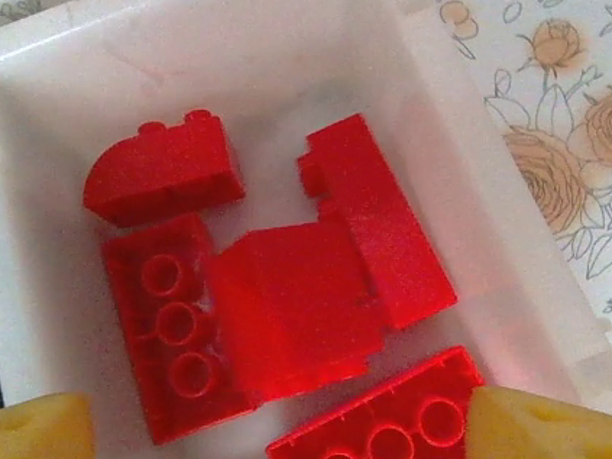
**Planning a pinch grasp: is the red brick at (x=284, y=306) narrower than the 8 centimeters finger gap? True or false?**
True.

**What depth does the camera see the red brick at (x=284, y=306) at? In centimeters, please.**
15.6 centimeters.

